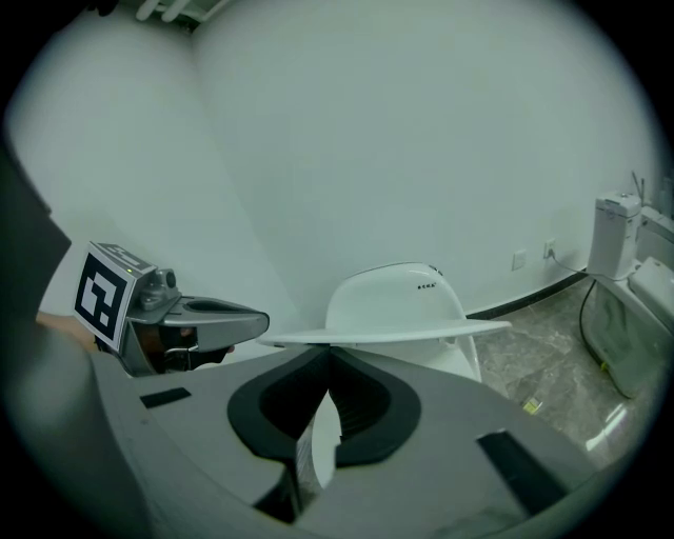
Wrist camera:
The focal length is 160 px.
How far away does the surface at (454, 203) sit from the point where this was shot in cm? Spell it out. Fifty-one centimetres.
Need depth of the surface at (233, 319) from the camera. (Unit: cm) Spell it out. Thirteen centimetres.
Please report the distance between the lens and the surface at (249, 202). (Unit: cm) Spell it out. Seventy-three centimetres.
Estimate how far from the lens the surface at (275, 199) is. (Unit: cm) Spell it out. Sixty-nine centimetres.
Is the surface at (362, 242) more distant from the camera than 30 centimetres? Yep.
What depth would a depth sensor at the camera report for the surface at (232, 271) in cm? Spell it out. Sixty-four centimetres.
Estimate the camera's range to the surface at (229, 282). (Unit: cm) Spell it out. Sixty-one centimetres.
